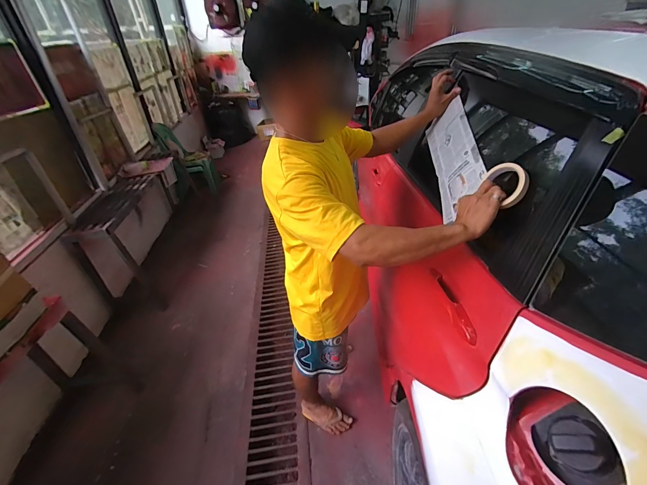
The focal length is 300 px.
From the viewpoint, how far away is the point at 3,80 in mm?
1633

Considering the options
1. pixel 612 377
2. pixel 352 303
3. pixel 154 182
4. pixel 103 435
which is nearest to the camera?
pixel 612 377

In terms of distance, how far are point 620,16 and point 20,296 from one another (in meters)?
2.057

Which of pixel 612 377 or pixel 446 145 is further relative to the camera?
pixel 446 145

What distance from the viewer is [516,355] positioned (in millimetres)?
508

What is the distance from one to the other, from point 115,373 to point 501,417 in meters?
1.935

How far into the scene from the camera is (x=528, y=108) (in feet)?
7.216

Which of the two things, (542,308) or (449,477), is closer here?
(449,477)

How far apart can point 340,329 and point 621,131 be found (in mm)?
893

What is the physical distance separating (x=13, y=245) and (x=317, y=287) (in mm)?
1792

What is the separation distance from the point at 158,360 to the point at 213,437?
60.7cm

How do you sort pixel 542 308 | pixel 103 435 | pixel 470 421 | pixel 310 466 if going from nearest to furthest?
pixel 470 421 < pixel 542 308 < pixel 310 466 < pixel 103 435

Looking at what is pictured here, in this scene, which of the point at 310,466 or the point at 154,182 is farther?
the point at 154,182

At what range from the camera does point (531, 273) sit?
53.4 cm

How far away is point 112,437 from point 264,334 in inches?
34.00

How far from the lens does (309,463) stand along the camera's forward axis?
4.256ft

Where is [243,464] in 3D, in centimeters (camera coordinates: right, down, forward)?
(-35.7, 99.0, 132.8)

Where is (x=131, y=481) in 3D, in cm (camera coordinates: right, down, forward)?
(-87.0, 108.1, 134.9)

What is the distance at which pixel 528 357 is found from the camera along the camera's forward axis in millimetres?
491

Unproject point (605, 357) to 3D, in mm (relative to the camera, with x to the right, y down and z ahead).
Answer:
(380, 155, 401)

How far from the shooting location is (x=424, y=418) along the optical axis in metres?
0.709

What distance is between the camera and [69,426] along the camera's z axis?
59.30 inches

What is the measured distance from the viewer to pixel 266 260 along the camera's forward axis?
2.494m
